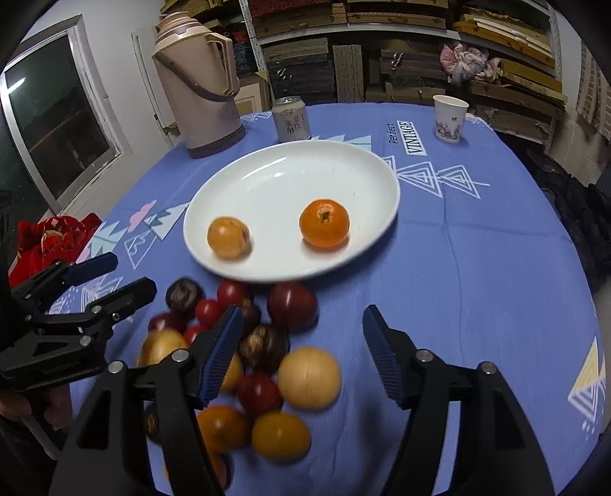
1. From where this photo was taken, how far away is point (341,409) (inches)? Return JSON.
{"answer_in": 5.4}
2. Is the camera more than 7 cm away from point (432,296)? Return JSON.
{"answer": true}
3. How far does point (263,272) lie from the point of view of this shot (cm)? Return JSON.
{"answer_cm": 22.3}
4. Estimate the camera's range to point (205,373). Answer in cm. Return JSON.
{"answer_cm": 6.9}
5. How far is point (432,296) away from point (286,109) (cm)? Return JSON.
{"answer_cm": 37.7}
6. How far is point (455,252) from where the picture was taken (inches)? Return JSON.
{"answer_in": 8.0}
